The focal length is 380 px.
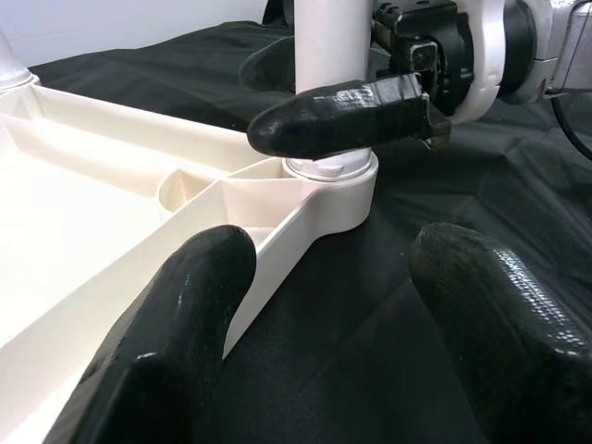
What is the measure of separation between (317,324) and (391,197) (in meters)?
0.119

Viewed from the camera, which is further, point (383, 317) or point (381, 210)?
point (381, 210)

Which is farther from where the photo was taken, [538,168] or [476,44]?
[538,168]

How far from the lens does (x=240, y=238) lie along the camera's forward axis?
9.5 centimetres

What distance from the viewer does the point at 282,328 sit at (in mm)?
180

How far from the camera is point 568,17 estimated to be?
168mm

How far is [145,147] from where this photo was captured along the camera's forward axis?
11.71 inches

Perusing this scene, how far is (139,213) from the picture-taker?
23.2 centimetres

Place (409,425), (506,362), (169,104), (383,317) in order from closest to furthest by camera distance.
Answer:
(506,362)
(409,425)
(383,317)
(169,104)

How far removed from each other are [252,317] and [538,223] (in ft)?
0.613

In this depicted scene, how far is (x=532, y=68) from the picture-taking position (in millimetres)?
179

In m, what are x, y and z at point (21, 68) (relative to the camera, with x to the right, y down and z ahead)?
(-0.278, -0.151, 0.370)

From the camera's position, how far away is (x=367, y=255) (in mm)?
218

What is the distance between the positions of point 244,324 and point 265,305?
0.020 meters

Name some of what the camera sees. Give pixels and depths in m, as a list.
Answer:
- corner socket (333, 185): 0.204 m

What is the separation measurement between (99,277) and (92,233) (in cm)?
7.9

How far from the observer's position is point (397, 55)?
0.172m

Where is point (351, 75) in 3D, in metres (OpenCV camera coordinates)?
(0.023, -0.067, 0.173)
